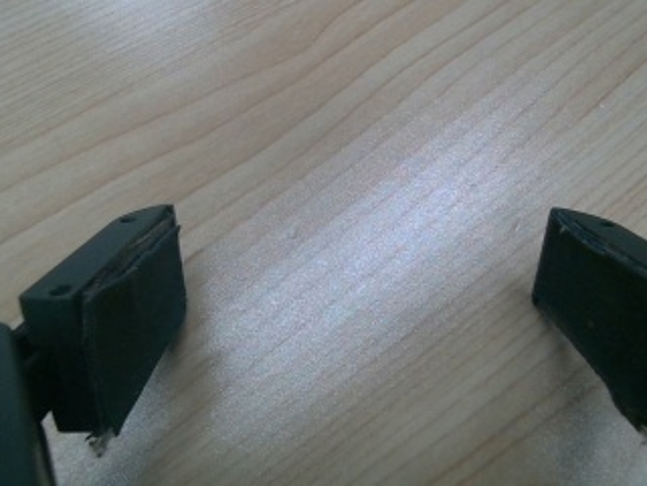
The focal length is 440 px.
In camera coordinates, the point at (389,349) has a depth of 9.8 cm.
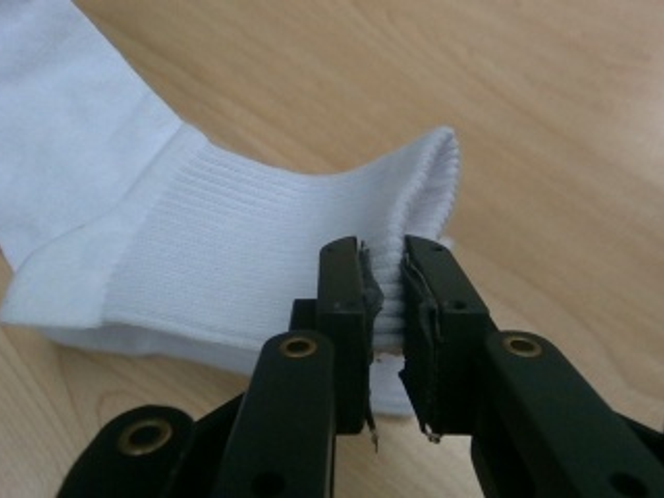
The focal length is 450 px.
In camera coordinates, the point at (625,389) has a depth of 15.7 cm.
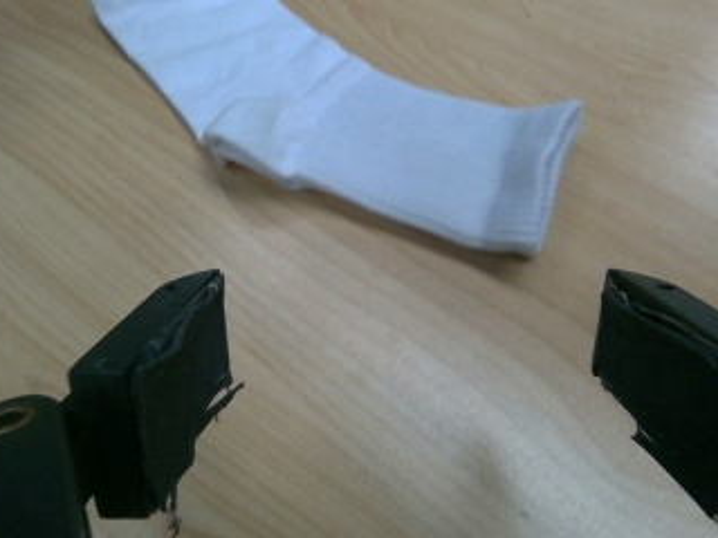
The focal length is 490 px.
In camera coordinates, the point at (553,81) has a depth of 23.3 cm.
